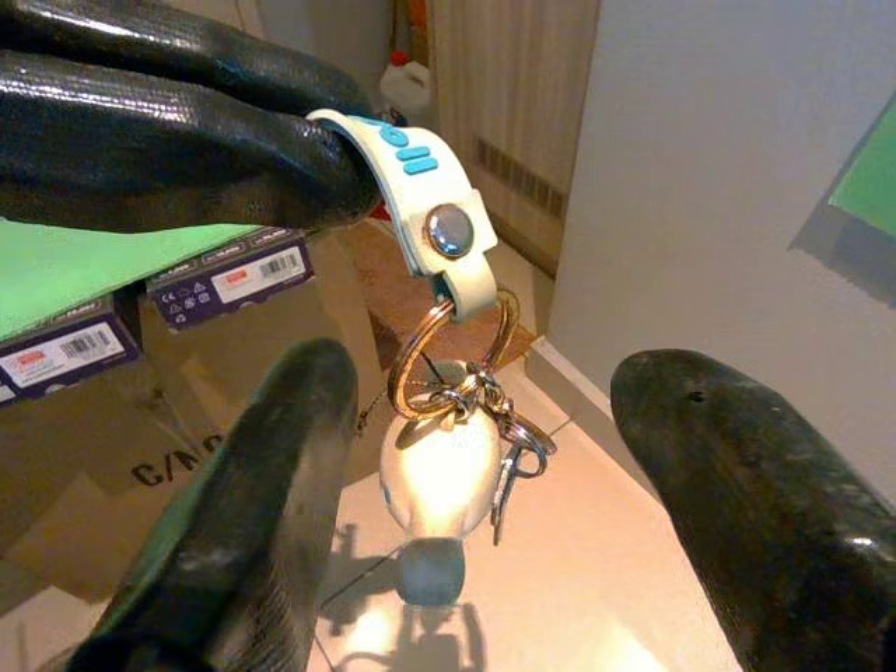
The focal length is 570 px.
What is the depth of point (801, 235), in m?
0.478
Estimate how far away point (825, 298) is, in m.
0.488
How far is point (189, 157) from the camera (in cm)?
8.0
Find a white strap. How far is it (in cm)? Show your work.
Position in the image: (420, 195)
Edges: (370, 119), (492, 303)
Apparent size = √((492 - 370)² + (303 - 119)²) = 221 px
True size ≈ 3.5 cm
Distance from the camera = focal length × true size / apparent size = 570 × 3.5 / 221 = 9.0 cm
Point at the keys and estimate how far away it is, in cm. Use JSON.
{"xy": [455, 461], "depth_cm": 12.0}
